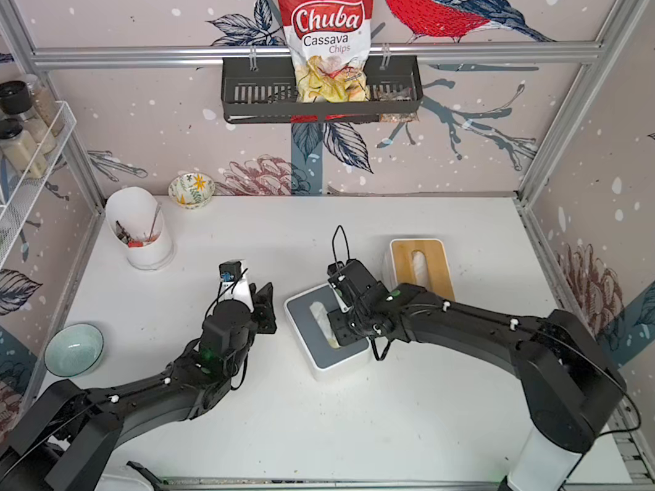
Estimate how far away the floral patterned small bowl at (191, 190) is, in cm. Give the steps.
Actual size ~ 12.5 cm
Edge pixels: (167, 190), (215, 190)
Apparent size = 215 - 167 = 48 px
Focal length ~ 450 px
Distance from the camera = focal length * actual size / apparent size = 450 * 12.5 / 48 = 117.2 cm
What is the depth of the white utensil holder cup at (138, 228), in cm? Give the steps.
Actual size ~ 20.2 cm
Edge pixels: (126, 186), (151, 269)
Apparent size = sqrt((151 - 126)**2 + (269 - 186)**2) = 87 px
Distance from the camera = focal length * actual size / apparent size = 450 * 20.2 / 87 = 104.5 cm
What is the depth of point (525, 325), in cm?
52.1
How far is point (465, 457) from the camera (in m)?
0.813
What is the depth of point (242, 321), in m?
0.664
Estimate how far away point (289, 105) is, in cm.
92.9
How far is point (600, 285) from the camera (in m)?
0.987
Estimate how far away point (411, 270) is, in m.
0.967
